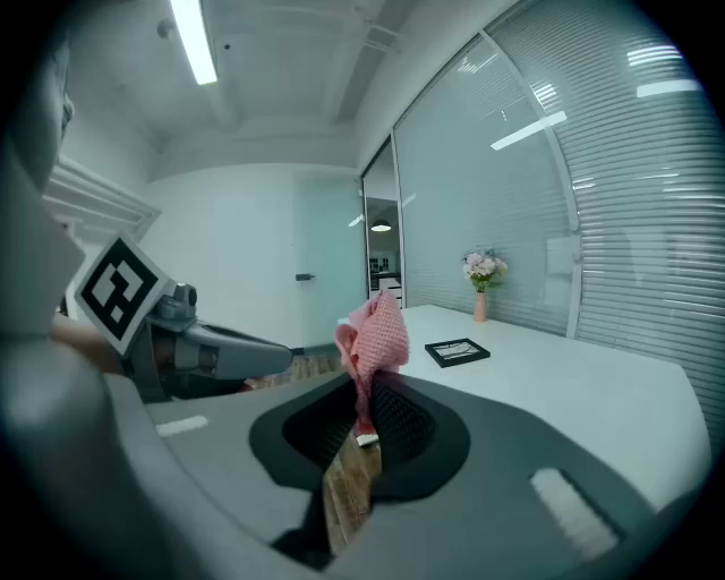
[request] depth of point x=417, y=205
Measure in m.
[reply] That's 1.139m.
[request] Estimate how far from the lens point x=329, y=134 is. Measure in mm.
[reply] It's roughly 1985mm from the lens.
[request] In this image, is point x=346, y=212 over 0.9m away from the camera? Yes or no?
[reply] Yes
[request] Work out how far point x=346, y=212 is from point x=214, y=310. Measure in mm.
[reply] I get 2057mm.
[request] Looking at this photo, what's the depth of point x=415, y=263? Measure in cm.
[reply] It's about 123.4cm away.
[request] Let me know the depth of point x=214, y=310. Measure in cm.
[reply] Point x=214, y=310 sits about 163.0cm away.
